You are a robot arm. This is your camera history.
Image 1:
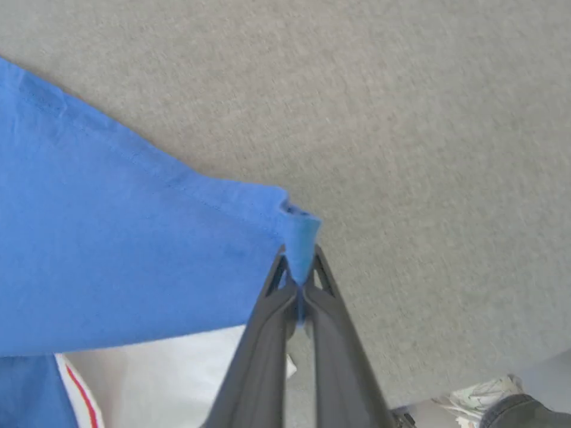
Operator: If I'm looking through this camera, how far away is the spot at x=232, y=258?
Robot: approx. 159 millimetres
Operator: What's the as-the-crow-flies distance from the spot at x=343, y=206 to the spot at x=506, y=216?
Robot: approx. 88 millimetres
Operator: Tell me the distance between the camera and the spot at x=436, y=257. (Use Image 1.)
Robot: approx. 156 millimetres
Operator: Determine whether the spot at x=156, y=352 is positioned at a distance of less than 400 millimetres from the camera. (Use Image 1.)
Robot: yes
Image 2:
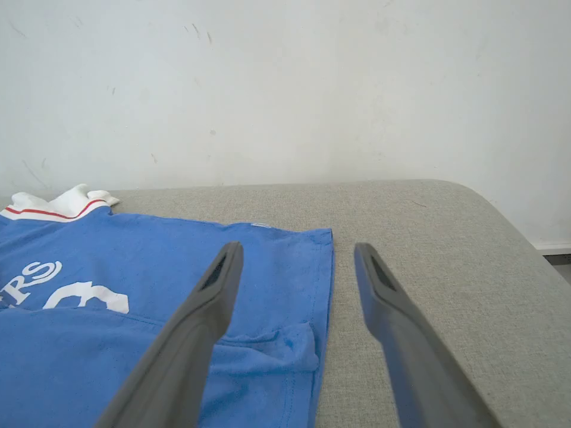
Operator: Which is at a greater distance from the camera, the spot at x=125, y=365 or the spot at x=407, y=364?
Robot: the spot at x=125, y=365
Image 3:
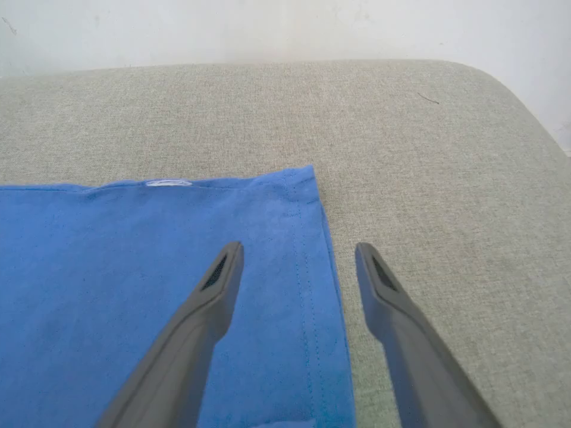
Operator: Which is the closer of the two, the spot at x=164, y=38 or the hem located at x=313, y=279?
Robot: the hem located at x=313, y=279
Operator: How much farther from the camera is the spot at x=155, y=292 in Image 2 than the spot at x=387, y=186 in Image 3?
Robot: 93 millimetres
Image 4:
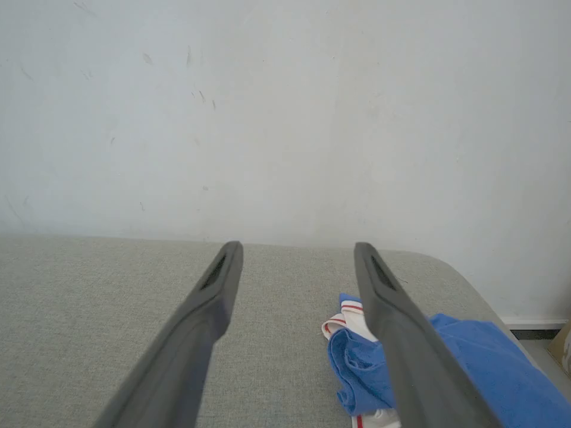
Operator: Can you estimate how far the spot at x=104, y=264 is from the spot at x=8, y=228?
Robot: approx. 394 millimetres
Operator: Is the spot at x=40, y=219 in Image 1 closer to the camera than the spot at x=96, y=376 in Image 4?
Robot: yes
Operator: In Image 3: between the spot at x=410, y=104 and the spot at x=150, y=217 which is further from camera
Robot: the spot at x=410, y=104
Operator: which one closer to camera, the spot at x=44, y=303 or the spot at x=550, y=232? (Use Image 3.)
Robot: the spot at x=44, y=303
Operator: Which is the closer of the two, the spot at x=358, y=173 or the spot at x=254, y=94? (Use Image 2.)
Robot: the spot at x=254, y=94
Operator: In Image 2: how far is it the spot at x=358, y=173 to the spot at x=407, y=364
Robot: approx. 559 millimetres
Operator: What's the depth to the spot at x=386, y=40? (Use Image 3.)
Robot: approx. 400 millimetres
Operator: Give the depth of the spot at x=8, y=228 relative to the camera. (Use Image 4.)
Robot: approx. 613 millimetres
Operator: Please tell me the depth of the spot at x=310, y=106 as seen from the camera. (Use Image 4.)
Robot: approx. 487 millimetres
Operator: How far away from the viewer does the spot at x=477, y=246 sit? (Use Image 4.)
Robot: approx. 620 millimetres
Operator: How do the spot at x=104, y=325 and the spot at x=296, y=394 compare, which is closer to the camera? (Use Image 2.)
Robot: the spot at x=296, y=394
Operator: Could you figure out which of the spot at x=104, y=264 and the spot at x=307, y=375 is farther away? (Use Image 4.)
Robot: the spot at x=104, y=264
